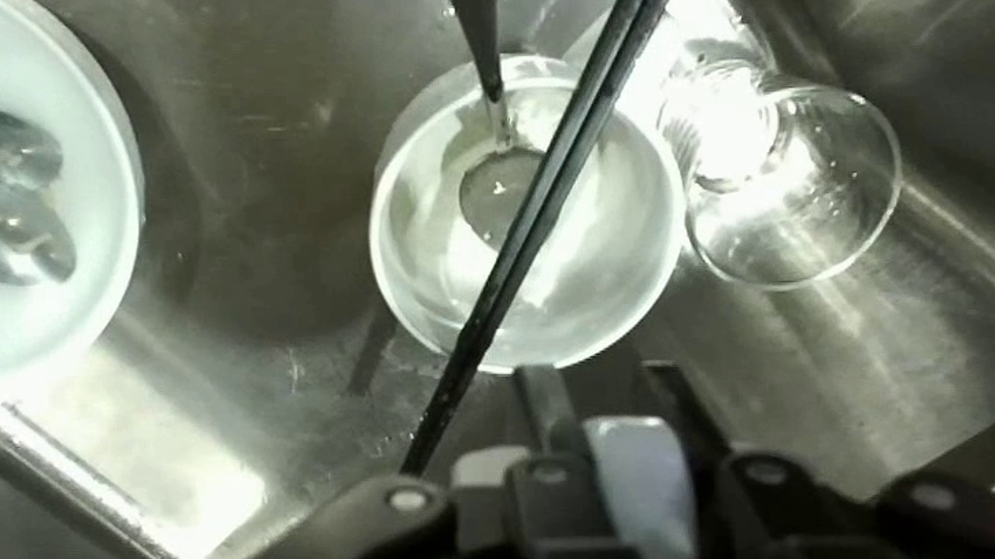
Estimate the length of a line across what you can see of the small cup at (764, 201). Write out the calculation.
True size ≈ 8.8 cm
Opposite edges: (741, 281), (800, 80)
Size in pixels = √((800 − 741)² + (281 − 80)²) = 209 px
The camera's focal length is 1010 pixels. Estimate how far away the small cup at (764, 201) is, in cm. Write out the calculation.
Distance = focal length × true size / size in pixels = 1010 × 8.8 / 209 = 42.5 cm
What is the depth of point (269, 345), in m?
0.455
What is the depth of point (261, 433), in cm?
47.6
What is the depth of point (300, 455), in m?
0.482
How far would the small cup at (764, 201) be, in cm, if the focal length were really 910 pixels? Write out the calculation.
Distance = focal length × true size / size in pixels = 910 × 8.8 / 209 = 38.3 cm
